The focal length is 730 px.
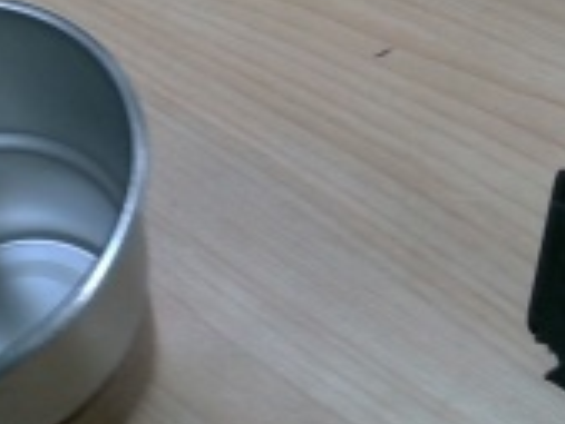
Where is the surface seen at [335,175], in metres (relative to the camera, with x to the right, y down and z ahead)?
(0.014, -0.011, 0.212)

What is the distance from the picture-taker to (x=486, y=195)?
212 mm

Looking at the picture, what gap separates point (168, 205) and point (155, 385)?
51 mm

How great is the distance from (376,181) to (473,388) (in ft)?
0.194

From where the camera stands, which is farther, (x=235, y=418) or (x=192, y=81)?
(x=192, y=81)

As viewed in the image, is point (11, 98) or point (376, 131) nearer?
point (11, 98)

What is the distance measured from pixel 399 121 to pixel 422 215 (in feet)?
0.104

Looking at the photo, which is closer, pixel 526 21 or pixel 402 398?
pixel 402 398

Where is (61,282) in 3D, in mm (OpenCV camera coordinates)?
(-57, 19, 185)

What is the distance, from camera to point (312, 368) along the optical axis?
18.3 cm

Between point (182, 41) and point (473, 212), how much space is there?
0.103m

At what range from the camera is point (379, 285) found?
196mm

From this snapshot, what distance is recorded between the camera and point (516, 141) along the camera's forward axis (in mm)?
222

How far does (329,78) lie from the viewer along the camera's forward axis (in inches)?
9.06

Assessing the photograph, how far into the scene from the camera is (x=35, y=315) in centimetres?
18.0

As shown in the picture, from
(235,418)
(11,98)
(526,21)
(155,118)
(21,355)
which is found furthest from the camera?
(526,21)

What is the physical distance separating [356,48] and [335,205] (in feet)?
0.194

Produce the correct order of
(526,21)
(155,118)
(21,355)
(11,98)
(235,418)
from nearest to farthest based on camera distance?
(21,355)
(11,98)
(235,418)
(155,118)
(526,21)

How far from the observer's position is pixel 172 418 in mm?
175

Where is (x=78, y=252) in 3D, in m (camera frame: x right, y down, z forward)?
(-0.054, 0.011, 0.187)

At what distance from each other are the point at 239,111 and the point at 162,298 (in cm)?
6.5

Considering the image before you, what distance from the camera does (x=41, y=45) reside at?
5.11 inches

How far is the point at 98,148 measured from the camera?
0.145m
